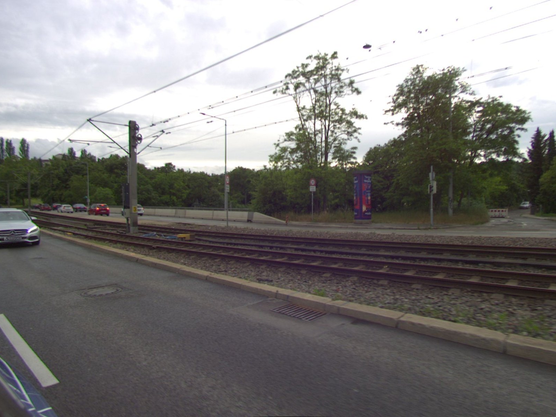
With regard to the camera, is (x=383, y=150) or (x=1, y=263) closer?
(x=1, y=263)

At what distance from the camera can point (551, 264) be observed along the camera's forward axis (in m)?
6.95

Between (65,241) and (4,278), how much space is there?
8.44 metres

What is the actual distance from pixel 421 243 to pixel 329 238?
420 centimetres

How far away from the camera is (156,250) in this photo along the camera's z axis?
12.7 m

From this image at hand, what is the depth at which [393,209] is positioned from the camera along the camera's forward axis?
35.8 meters

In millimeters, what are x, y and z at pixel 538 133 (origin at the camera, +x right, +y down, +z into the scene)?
(44027, -12303, 56831)

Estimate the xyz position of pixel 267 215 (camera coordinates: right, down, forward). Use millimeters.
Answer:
(-986, 708, 33444)

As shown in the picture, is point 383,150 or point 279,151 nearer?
point 279,151

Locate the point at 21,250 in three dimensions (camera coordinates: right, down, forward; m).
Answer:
(-8.80, 1.41, 12.27)

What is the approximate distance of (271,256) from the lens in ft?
35.3

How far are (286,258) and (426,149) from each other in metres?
22.5

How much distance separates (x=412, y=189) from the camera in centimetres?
3589

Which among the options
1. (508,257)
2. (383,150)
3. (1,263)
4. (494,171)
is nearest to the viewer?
(508,257)

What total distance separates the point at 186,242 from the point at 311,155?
63.5 ft

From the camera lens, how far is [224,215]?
35193 millimetres

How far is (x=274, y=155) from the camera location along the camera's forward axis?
3485 cm

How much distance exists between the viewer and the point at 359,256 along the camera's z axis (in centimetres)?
978

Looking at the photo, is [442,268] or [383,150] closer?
[442,268]

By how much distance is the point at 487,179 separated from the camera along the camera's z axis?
1355 inches

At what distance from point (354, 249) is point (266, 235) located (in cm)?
735

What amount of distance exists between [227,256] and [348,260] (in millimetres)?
3504

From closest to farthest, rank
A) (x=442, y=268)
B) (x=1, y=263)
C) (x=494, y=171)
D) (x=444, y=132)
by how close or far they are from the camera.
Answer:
(x=442, y=268) < (x=1, y=263) < (x=444, y=132) < (x=494, y=171)
